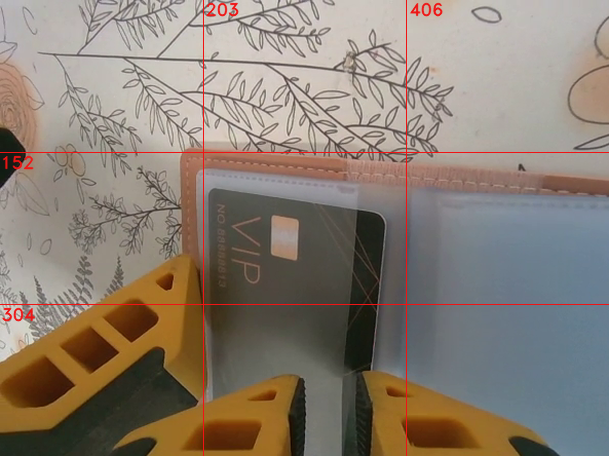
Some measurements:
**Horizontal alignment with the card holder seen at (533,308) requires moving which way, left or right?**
right

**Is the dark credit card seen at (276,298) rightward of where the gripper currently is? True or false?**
false

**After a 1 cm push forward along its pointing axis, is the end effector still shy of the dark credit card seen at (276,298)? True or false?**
true

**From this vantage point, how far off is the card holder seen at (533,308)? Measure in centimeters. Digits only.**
8.8

